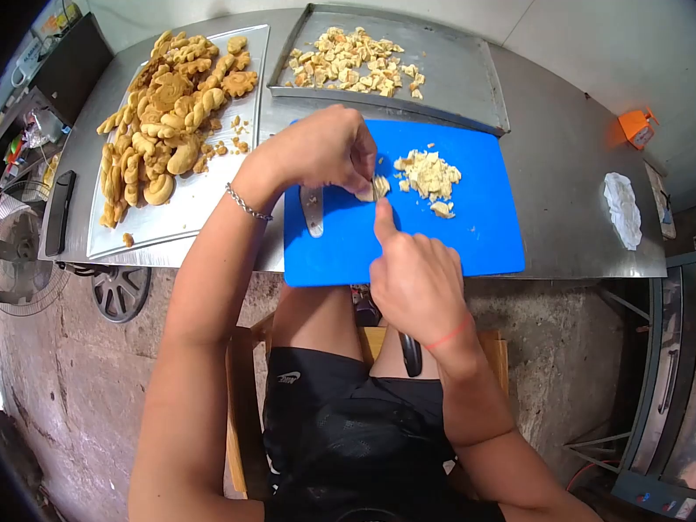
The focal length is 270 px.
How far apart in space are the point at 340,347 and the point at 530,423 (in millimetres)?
1435

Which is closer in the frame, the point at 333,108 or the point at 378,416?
the point at 333,108

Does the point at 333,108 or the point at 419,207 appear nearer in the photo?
the point at 333,108

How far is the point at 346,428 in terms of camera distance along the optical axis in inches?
13.97

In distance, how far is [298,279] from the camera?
0.314m

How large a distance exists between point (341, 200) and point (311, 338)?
0.880 ft

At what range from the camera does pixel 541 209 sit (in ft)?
1.229

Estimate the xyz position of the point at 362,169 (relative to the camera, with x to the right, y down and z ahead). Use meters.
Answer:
(0.017, -0.110, 0.311)

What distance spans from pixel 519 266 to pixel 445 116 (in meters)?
0.266

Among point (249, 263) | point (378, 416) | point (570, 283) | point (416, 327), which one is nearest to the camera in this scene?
point (416, 327)

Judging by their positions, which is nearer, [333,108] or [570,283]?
[333,108]

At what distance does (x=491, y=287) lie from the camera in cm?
117.5

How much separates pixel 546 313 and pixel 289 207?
1.502 metres

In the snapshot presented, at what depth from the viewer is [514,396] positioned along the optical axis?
1110 millimetres

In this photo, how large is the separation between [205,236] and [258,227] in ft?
0.189

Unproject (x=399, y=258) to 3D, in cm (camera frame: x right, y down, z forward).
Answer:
(4.6, -0.2, 23.9)

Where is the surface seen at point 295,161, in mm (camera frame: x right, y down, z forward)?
(-49, -91, 231)

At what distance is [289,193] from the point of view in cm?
33.4

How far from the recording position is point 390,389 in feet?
1.561

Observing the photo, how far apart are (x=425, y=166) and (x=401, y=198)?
6.0cm

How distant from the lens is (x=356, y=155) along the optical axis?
303 mm

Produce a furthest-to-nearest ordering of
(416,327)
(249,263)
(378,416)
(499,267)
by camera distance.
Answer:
(378,416) → (499,267) → (249,263) → (416,327)

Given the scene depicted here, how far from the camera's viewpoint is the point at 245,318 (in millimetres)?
1034
